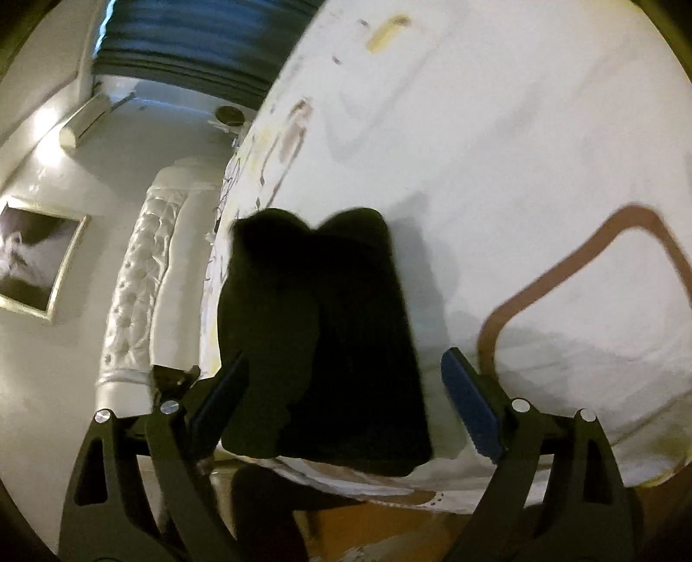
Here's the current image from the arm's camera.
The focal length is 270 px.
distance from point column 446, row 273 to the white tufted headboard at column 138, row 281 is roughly 1533 mm
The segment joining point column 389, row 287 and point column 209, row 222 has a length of 1549 mm.
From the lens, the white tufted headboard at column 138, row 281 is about 1125 mm away.
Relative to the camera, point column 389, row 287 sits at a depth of 158 mm.
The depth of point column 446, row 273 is 137 mm.
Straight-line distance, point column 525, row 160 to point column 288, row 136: 514 mm.
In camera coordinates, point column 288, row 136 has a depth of 500 mm.
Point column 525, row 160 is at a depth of 101 mm.
